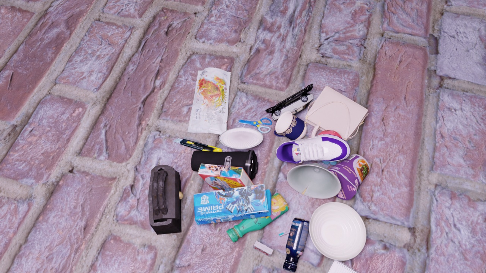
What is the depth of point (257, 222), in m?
1.078
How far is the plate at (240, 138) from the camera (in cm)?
123.4
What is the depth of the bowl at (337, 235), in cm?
108.3
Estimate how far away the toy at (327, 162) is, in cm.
118.9
